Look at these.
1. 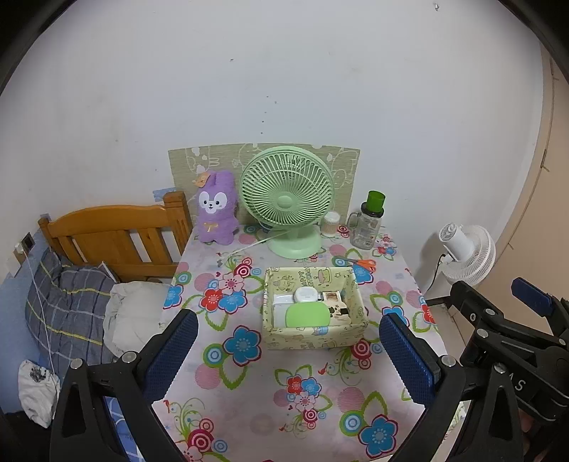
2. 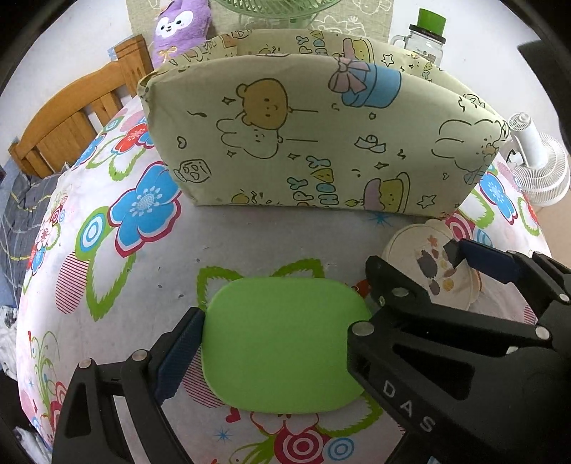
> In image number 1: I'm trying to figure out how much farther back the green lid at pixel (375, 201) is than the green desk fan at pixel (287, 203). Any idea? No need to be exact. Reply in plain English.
0.11 metres behind.
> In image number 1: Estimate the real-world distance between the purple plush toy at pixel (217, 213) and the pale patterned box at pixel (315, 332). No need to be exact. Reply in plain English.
Roughly 0.44 metres in a straight line.
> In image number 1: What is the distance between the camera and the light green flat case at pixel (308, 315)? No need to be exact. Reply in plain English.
Close to 0.44 metres.
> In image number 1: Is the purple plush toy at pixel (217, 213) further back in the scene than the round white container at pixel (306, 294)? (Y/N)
Y.
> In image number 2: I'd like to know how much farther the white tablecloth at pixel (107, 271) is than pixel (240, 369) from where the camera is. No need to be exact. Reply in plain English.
About 0.03 metres.
